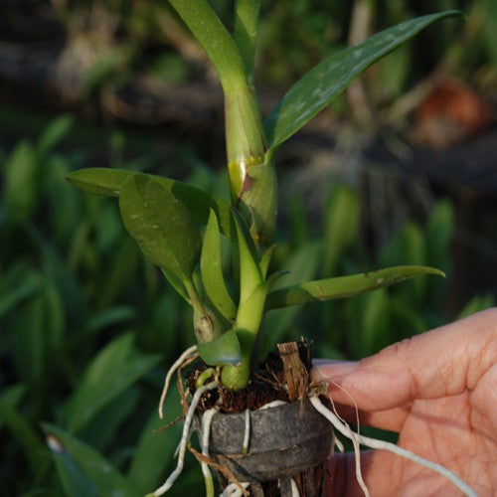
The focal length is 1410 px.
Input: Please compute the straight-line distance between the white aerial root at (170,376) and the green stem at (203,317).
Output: 2.4 cm
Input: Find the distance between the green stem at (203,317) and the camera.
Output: 48.8 cm
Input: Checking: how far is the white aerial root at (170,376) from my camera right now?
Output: 49.2 cm
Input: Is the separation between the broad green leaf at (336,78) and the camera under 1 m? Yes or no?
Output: yes
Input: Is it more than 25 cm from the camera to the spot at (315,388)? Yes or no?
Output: yes
